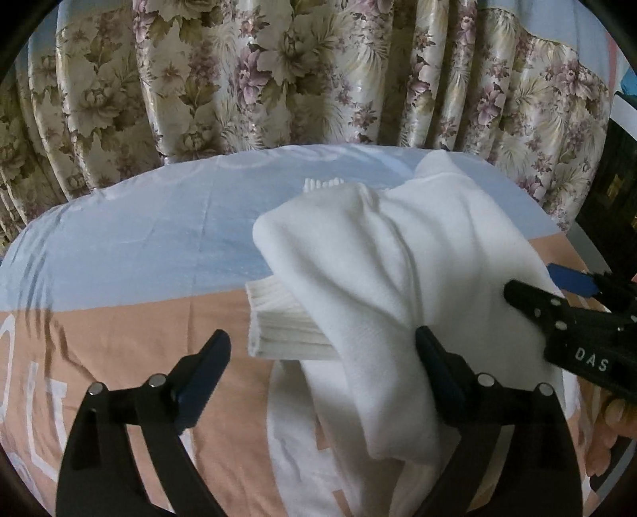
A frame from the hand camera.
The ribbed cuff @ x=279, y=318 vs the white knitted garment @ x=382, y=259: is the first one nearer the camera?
yes
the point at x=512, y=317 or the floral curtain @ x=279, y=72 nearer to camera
point at x=512, y=317
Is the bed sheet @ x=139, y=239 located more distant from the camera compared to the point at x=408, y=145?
no
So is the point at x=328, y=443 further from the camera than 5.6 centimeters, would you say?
yes
